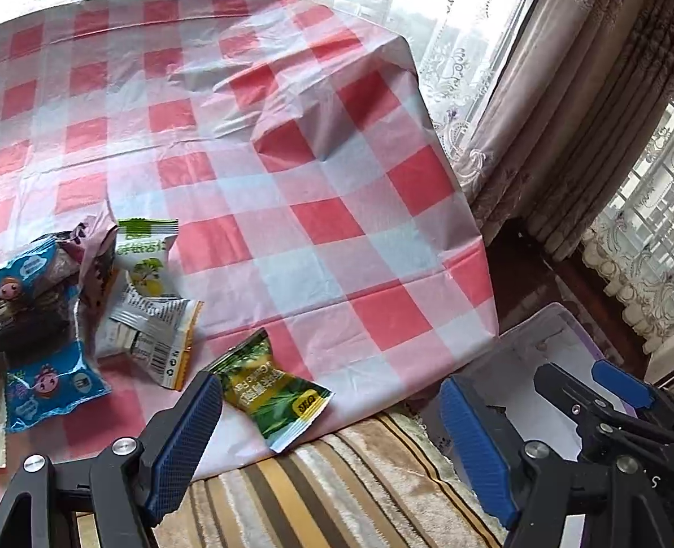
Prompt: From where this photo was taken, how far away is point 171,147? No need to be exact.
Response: 338 mm

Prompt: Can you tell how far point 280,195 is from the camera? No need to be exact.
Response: 332 mm

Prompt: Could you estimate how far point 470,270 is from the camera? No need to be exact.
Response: 320 mm

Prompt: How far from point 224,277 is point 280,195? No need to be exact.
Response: 115 mm

